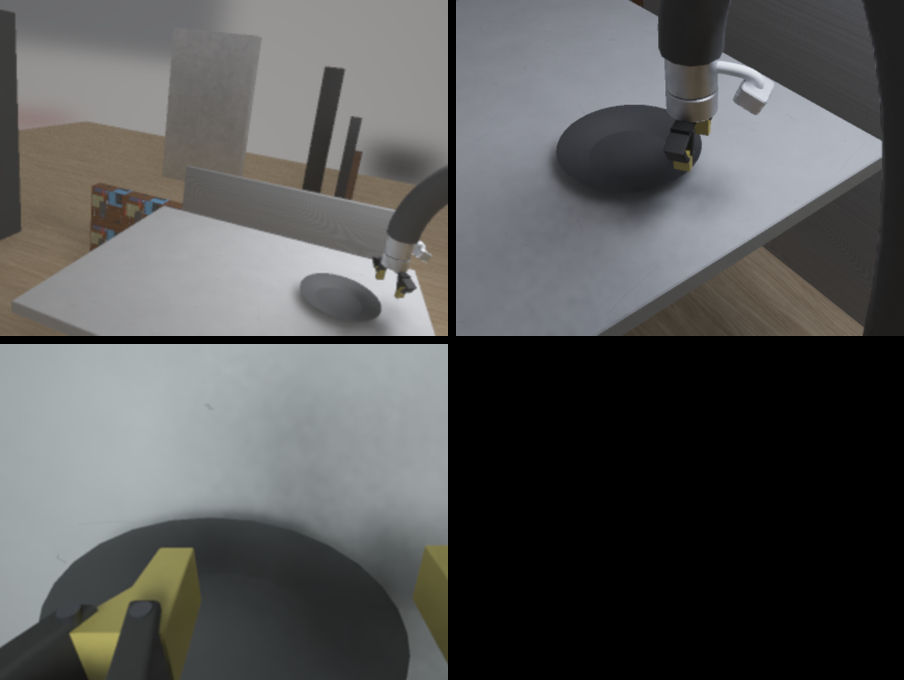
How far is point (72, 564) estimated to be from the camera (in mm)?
165

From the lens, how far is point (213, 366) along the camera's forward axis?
135 millimetres

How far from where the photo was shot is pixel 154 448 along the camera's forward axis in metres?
0.15

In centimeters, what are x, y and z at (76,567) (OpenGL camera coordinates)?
(-6.6, -2.5, -16.5)

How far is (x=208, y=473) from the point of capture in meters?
0.16

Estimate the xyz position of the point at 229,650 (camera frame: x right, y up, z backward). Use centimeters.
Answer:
(0.5, -8.4, -20.5)

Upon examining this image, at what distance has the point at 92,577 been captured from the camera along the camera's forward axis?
0.17 metres

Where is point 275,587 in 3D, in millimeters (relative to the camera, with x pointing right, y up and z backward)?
(29, -41, -178)

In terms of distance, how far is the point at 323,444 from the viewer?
142mm

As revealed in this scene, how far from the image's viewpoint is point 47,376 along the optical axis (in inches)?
5.81

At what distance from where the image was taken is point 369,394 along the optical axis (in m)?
0.13

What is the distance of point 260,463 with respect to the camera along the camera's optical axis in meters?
0.15
